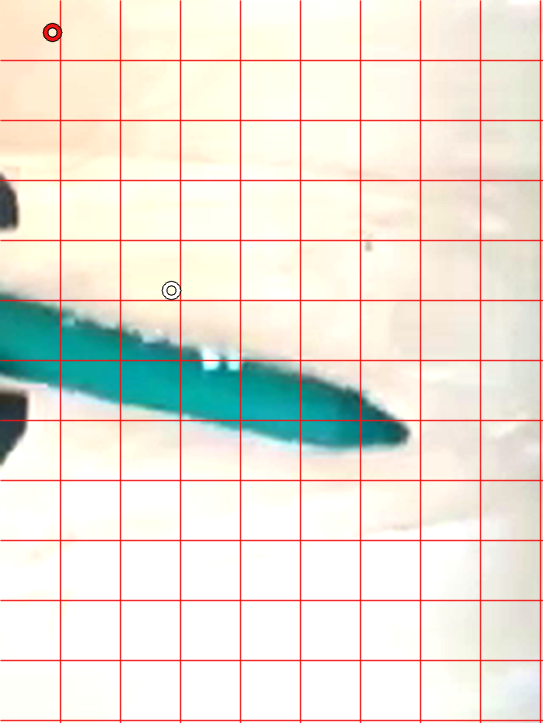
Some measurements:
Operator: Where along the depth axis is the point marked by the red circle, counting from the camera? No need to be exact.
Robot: about 0.09 metres
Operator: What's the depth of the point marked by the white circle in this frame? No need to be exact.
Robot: about 0.09 metres
